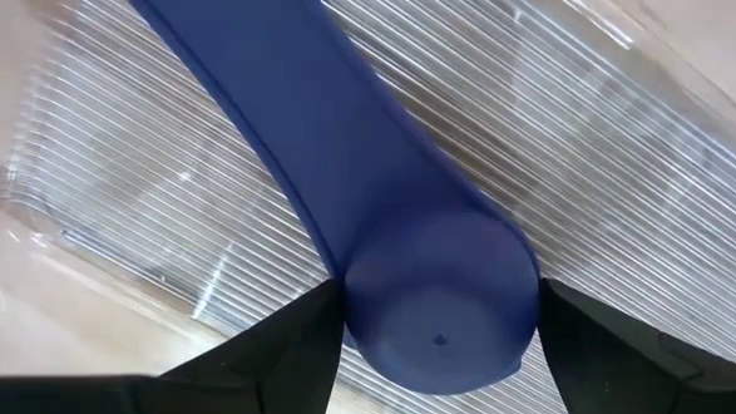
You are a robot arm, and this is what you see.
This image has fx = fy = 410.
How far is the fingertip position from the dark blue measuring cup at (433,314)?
Estimated at 0.015 m.
